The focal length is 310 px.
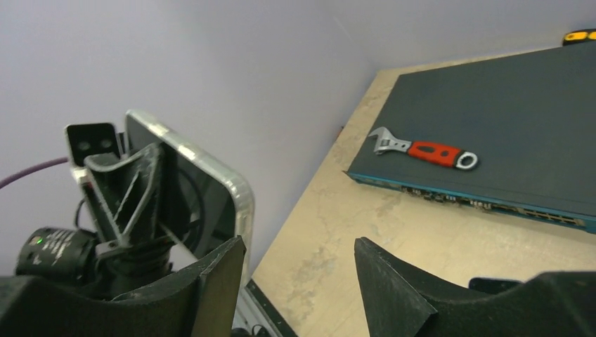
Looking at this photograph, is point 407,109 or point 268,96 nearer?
point 407,109

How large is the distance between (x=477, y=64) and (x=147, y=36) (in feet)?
2.19

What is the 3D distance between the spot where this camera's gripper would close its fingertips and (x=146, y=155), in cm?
11.8

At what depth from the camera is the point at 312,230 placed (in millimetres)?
747

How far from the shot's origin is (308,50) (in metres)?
0.81

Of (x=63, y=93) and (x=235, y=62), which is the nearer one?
(x=63, y=93)

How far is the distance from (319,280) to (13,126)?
64.7 centimetres

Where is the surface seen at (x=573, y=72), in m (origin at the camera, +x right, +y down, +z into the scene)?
(0.405, -0.150, 0.453)

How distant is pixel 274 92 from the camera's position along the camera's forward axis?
0.79 m

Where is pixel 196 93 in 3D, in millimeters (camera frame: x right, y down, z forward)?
(-245, -180, 692)

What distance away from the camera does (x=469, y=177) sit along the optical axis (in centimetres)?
47.9

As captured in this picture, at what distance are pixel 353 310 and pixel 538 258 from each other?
0.30m

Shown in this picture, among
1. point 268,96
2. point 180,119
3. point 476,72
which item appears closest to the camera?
point 476,72

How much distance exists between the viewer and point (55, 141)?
58.0 centimetres

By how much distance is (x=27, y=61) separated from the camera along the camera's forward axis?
0.54 m

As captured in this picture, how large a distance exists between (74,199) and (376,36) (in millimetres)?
803

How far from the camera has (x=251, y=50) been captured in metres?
0.74

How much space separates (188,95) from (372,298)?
0.68 meters

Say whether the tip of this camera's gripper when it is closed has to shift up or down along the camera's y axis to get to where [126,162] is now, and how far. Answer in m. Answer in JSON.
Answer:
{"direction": "up", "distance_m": 0.034}

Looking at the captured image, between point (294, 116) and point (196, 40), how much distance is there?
300mm

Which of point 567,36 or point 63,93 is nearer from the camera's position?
point 567,36

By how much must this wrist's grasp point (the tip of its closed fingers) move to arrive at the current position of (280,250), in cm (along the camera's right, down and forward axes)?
(-5.8, 17.7, 64.3)

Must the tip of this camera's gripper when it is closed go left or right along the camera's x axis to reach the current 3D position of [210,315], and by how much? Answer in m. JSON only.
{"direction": "left", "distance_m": 0.025}

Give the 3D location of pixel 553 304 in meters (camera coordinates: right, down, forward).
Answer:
(0.031, 0.016, 0.037)

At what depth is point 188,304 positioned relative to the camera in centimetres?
7.2

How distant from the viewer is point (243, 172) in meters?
0.78

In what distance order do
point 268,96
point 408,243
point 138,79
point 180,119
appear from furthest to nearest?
point 268,96
point 180,119
point 138,79
point 408,243
